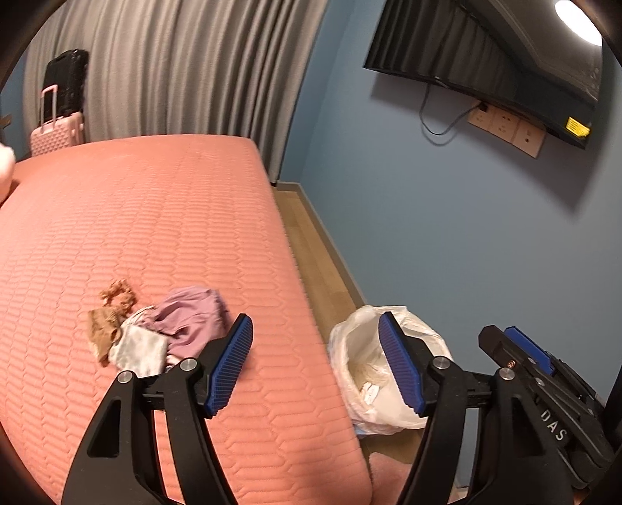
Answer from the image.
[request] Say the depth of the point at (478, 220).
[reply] Maybe 569 millimetres.
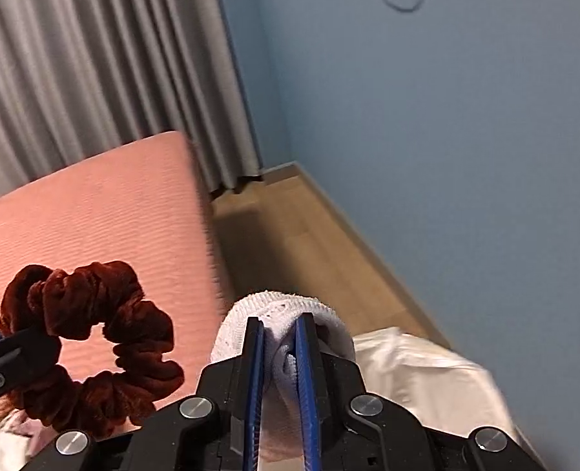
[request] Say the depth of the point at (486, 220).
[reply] Maybe 669 millimetres.
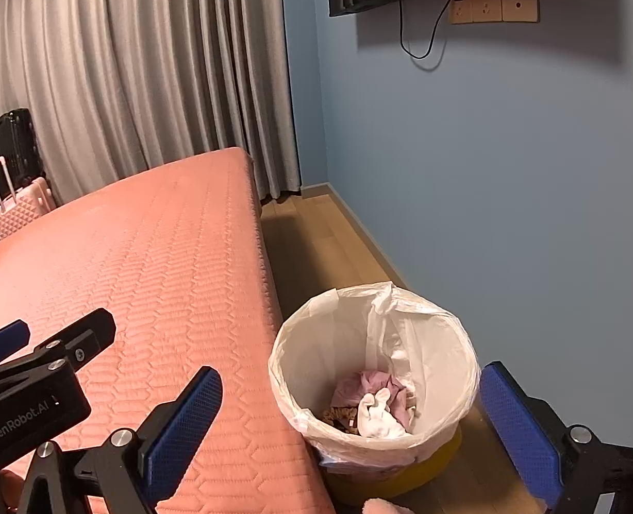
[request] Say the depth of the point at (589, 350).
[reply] Maybe 390 millimetres.
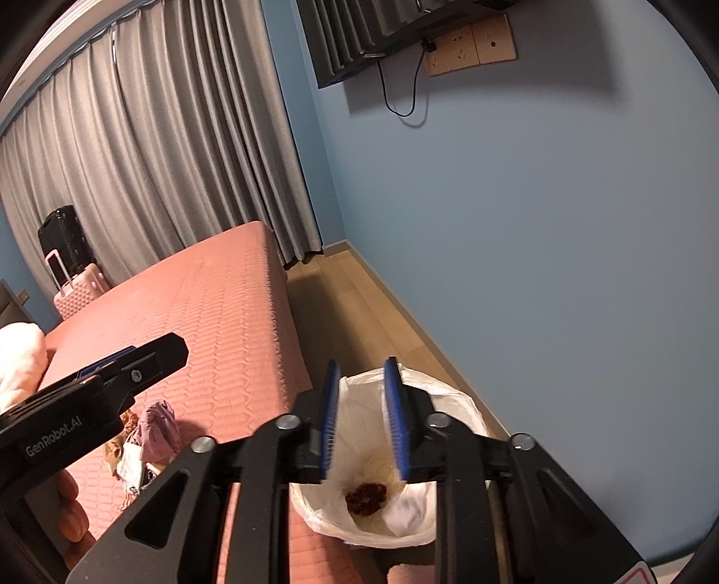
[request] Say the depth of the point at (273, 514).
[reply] Maybe 46 millimetres.
